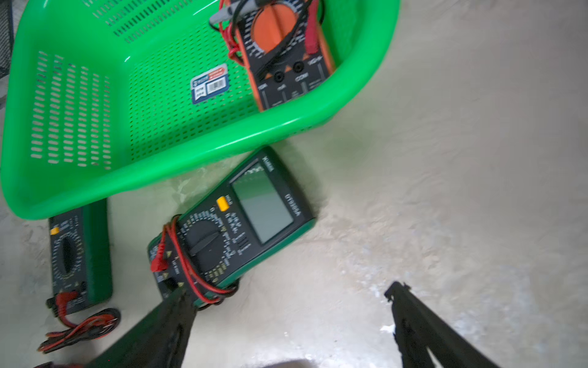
If the green-edged multimeter @ column 254, row 215 had to go to where the green basket @ column 107, row 129 is, what would the move be in the camera's left/right, up/down and forward/back directions? Use mm. Count right and down and forward as positive.
[-220, -97, 95]

For the green basket @ column 107, row 129, the stationary target, which direction must the small barcode label @ column 219, row 85 be moved horizontally in the image?
left

relative to the orange-cased multimeter @ column 301, row 69, is the green-edged multimeter @ column 254, row 215 down or up in the photo
down

I'm trying to figure out the layout here. Is the orange-cased multimeter @ column 301, row 69 on the left or the right of the green basket @ column 107, row 129 in the photo?
right

To put the green-edged multimeter @ column 254, row 215 at the small barcode label @ column 219, row 85, which way in the frame must it move? Answer with up or down.
up

